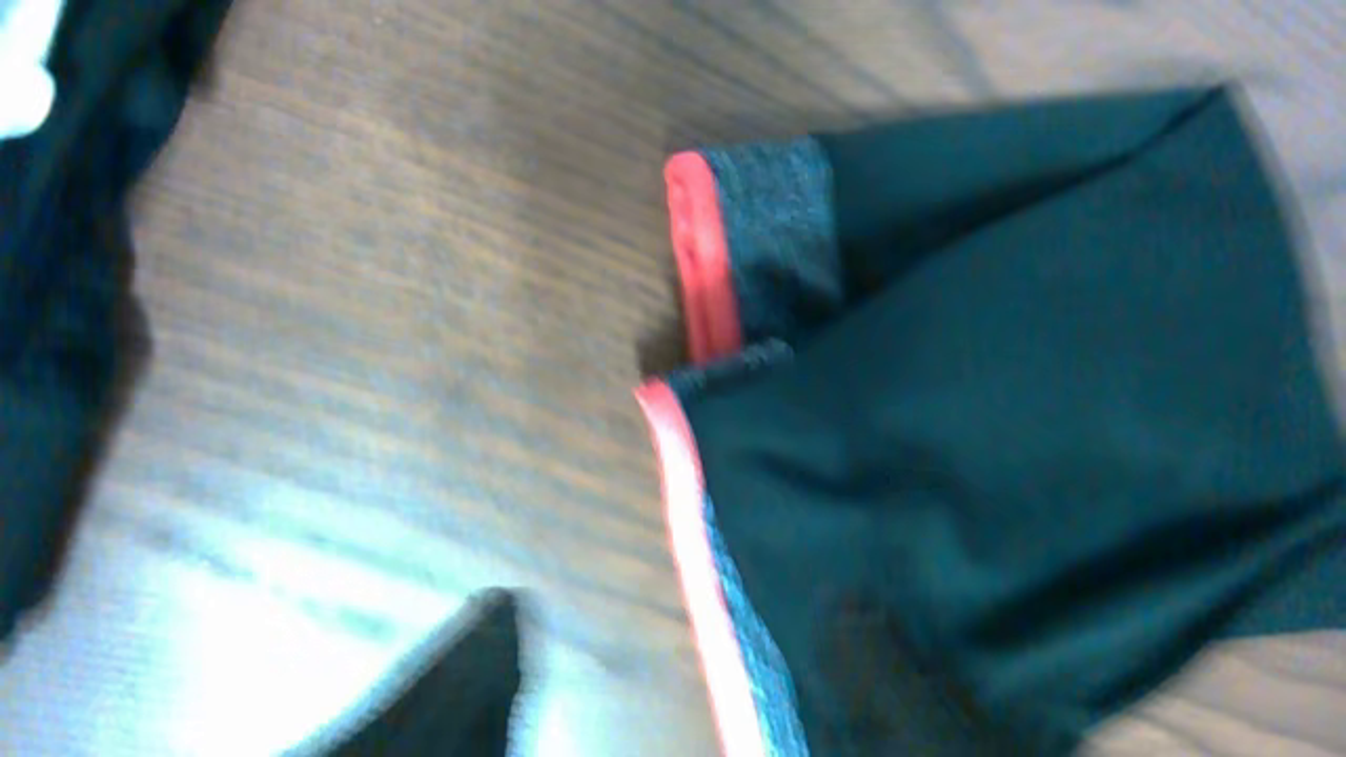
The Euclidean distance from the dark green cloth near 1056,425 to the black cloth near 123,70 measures 29 centimetres.
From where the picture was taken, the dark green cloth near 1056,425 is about 25 centimetres away.
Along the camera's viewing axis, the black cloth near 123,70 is 15 centimetres out.
